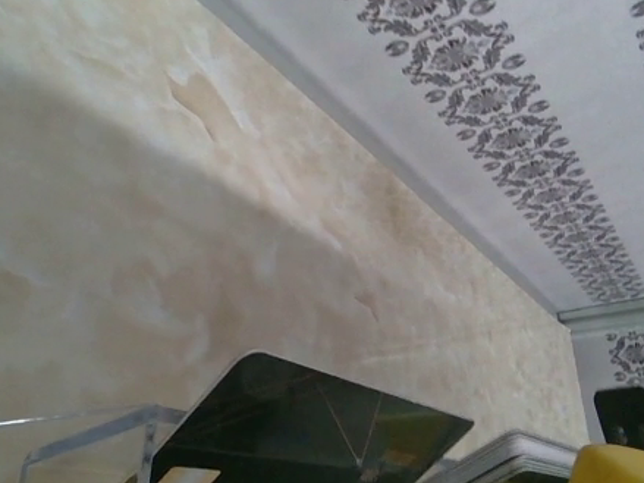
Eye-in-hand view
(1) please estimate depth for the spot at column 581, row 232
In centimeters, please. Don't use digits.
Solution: Sixty-five centimetres
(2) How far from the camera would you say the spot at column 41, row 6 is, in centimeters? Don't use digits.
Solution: Twenty centimetres
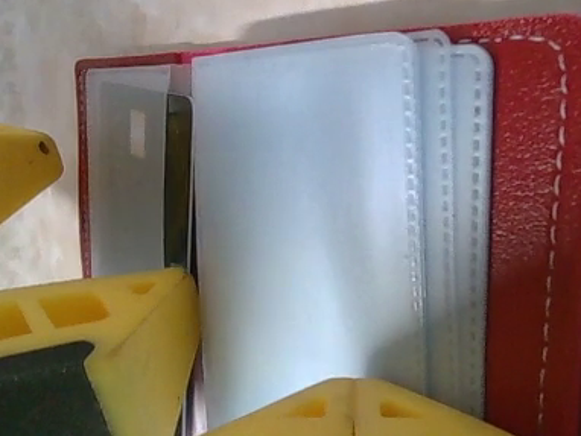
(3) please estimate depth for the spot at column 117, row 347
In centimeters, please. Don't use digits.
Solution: Ten centimetres
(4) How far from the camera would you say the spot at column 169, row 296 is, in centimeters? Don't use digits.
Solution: Twelve centimetres
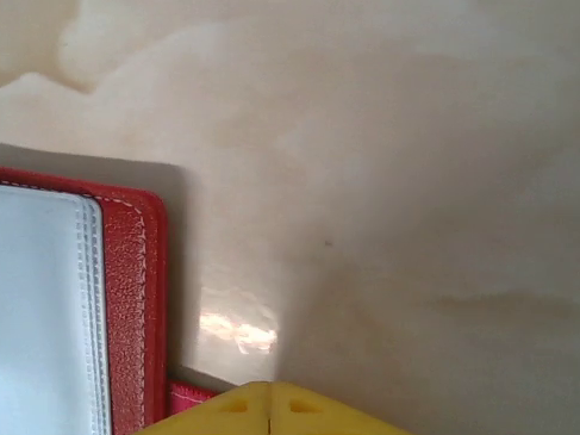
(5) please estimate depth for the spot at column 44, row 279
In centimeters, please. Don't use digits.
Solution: Ten centimetres
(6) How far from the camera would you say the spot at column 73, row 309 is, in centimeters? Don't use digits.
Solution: Ten centimetres
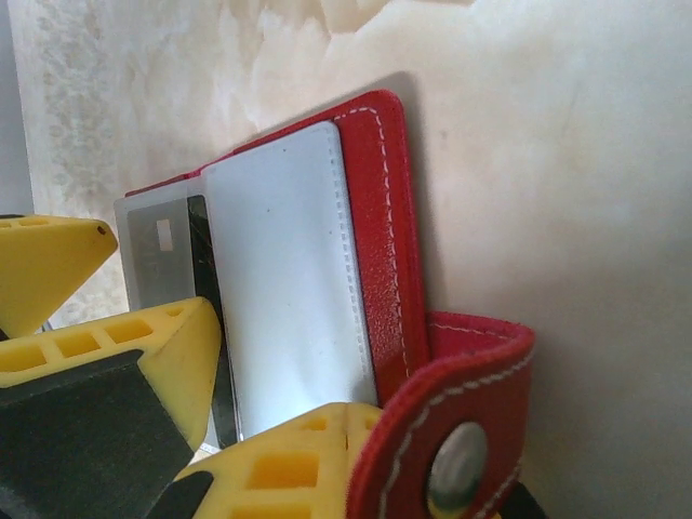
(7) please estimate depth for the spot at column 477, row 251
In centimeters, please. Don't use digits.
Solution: Seven centimetres
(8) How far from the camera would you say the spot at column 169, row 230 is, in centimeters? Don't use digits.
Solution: Fifteen centimetres
